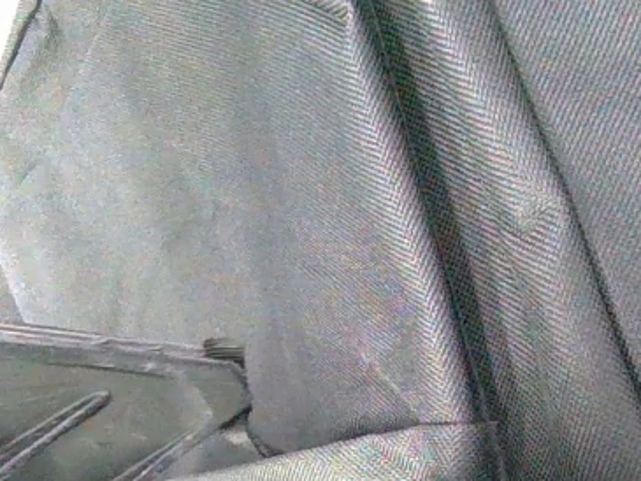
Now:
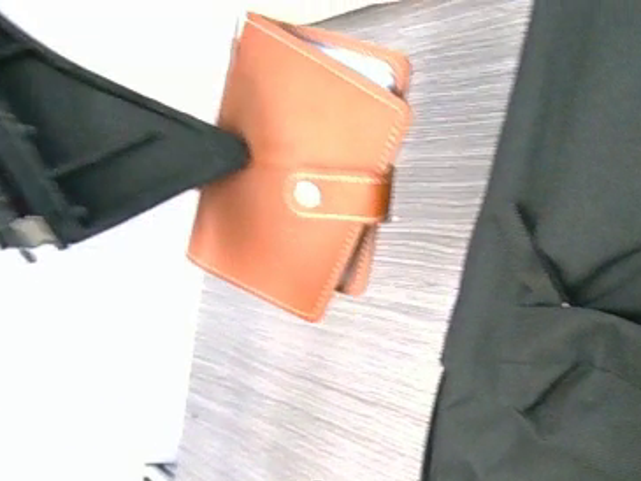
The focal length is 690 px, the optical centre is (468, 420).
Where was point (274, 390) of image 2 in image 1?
out of view
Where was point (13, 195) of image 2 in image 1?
moved
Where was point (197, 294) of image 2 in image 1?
hidden
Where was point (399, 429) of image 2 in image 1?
out of view
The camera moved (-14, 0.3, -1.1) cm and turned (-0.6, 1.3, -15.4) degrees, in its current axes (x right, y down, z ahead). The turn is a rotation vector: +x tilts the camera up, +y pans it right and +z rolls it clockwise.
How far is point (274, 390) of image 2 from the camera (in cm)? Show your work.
In image 1: out of view, so can't triangulate
Depth by eye ≈ 56.5 cm
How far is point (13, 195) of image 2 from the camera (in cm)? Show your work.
In image 1: it moved, so can't triangulate
Depth by eye ≈ 22.7 cm
